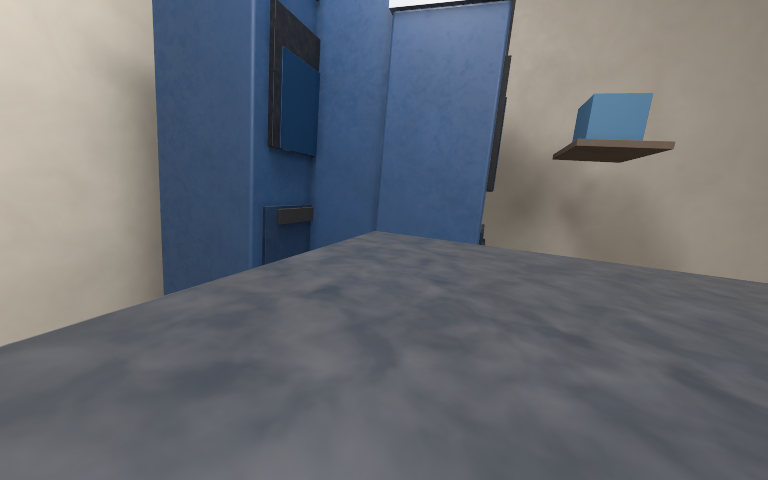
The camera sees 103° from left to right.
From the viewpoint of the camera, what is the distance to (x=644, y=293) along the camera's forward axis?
0.35m

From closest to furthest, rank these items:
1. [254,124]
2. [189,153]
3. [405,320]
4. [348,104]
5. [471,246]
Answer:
1. [405,320]
2. [471,246]
3. [254,124]
4. [189,153]
5. [348,104]

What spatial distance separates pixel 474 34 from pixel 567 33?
114.0cm

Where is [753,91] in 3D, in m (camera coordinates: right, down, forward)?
(2.019, -0.811, 1.662)

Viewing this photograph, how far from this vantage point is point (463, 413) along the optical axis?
0.13 metres

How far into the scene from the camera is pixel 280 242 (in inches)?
55.26

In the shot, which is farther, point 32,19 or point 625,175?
point 625,175

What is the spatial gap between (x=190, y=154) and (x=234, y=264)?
0.50 meters

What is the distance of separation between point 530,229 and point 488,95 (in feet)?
3.88

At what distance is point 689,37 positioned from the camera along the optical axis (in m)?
1.72

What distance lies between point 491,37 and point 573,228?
1.38 metres

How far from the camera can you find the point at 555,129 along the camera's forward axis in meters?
1.98

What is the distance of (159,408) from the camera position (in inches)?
4.77

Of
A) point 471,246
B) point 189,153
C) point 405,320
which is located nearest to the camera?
point 405,320

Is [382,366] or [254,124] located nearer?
[382,366]

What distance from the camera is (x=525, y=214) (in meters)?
2.11

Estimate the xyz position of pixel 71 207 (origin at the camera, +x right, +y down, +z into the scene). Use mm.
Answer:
(-1445, -150, 1407)

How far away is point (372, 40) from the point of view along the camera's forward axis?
54.85 inches

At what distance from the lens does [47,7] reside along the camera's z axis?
124.9 cm

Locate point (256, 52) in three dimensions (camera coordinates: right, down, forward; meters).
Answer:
(-0.478, -0.703, 1.140)

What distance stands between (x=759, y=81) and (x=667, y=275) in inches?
86.57

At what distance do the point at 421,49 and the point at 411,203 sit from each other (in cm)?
64.4

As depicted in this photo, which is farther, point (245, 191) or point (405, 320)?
point (245, 191)
